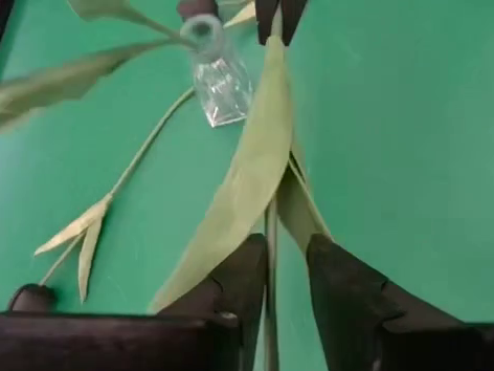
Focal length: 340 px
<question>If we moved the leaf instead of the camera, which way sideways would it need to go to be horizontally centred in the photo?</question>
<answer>Right</answer>
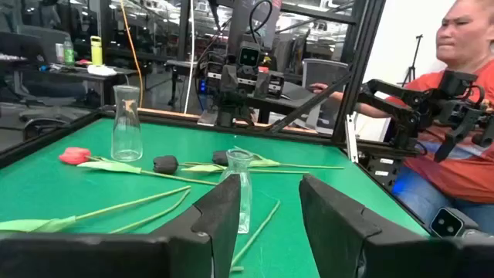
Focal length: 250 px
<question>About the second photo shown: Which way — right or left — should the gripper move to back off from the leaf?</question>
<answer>Right</answer>
